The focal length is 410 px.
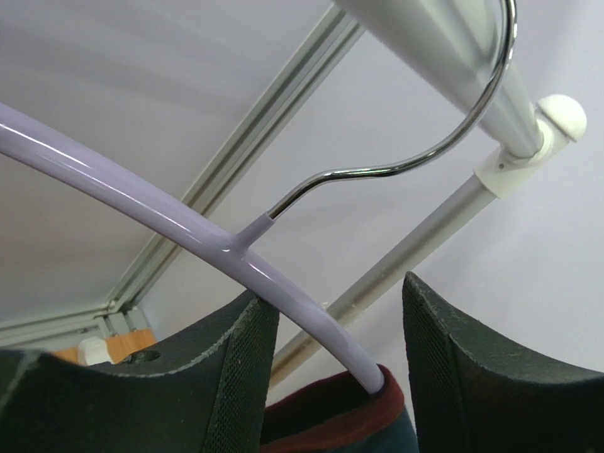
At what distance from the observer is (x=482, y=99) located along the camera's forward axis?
10.4 cm

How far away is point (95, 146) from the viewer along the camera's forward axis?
16.72 inches

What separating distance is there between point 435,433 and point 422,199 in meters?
0.341

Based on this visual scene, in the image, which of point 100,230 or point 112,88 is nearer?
point 112,88

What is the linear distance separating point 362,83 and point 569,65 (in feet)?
0.664

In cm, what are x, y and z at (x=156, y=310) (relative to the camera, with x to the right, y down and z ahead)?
(-22.2, 13.0, 65.3)

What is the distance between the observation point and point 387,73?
0.432 metres

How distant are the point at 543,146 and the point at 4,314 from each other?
2.052 ft

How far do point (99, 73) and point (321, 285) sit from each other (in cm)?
30.0

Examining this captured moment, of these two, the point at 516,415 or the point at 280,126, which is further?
the point at 280,126

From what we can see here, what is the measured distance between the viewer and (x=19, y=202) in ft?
1.409

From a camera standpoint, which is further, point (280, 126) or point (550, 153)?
point (280, 126)

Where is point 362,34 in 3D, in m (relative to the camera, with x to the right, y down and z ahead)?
(0.068, -0.212, 0.445)

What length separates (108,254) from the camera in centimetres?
58.0

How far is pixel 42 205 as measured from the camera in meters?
0.448

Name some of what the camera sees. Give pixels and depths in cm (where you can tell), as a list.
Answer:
- silver rail (464, 66): 8.5 cm
- pale lavender hanger (123, 184)

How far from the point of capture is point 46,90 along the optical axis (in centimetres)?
35.2

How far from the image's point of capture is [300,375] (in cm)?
49.4
